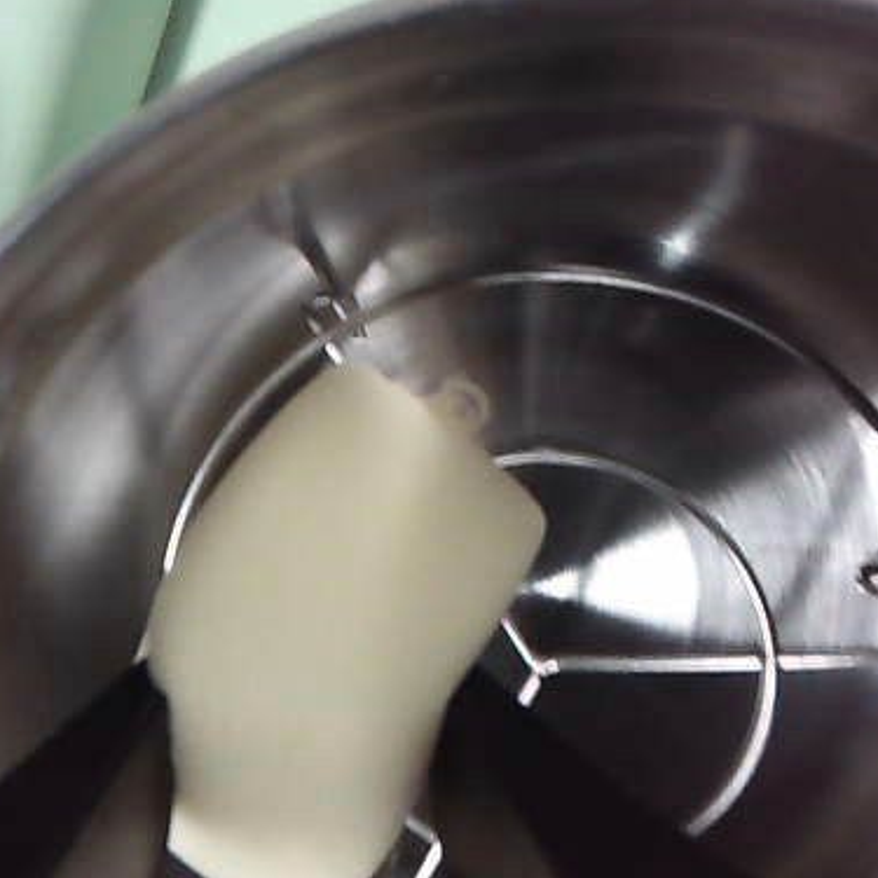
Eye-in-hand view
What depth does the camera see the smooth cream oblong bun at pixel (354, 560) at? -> 10.4 centimetres
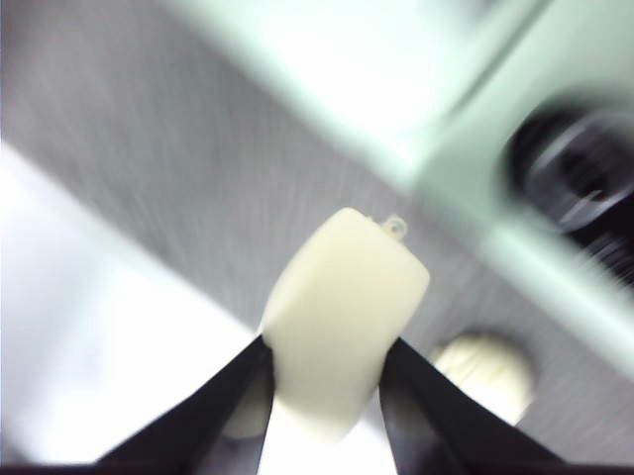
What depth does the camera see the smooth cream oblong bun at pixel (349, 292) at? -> 10.4 centimetres
